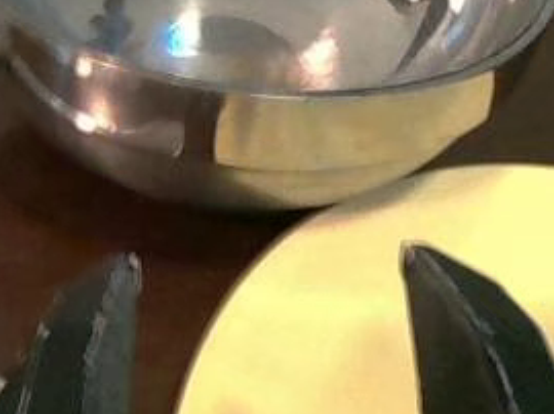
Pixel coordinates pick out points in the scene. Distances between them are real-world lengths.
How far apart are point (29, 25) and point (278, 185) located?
0.214ft

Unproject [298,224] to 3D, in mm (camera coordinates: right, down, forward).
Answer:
(5, 4, 225)

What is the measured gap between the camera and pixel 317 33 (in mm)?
257

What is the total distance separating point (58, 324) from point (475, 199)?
0.532 ft

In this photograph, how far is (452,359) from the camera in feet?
0.301

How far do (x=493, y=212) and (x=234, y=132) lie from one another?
0.087 meters

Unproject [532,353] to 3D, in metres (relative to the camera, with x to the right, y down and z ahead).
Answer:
(0.025, 0.014, 0.085)

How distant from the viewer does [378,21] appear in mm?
257

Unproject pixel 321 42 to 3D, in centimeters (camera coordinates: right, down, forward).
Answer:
(1.3, -5.1, 25.5)

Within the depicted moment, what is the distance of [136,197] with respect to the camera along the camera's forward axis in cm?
22.5

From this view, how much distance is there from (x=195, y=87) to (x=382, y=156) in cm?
4.9

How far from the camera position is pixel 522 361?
0.084 m

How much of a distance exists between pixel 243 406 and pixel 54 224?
7.6cm

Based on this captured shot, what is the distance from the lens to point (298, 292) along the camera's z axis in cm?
19.6

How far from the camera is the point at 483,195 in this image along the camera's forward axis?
230mm

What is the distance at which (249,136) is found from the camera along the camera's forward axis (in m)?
0.177

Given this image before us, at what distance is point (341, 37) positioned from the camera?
25.6cm

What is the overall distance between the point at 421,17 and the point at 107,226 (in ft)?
0.370

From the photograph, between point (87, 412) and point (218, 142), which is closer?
point (87, 412)
